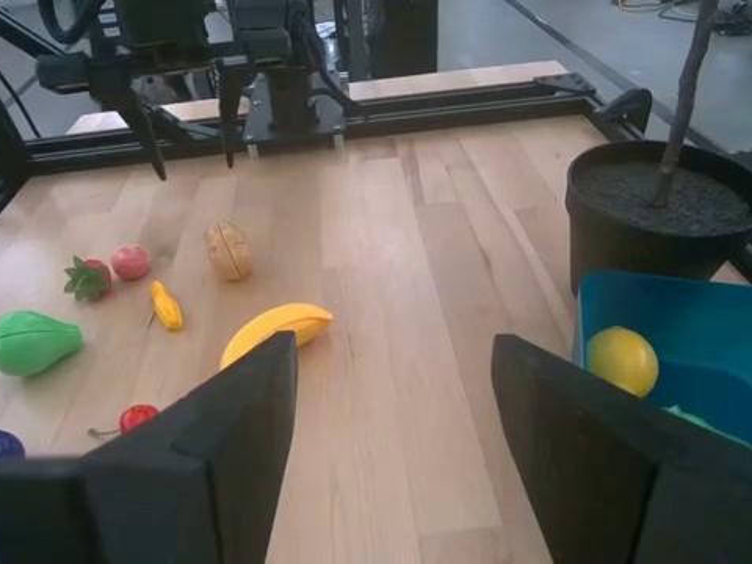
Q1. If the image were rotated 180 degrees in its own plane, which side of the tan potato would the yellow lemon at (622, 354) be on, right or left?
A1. left

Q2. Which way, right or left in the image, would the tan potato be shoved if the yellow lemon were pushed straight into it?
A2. left

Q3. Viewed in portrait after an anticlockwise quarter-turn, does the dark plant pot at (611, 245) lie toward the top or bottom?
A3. top

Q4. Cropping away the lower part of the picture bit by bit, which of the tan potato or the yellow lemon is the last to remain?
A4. the tan potato

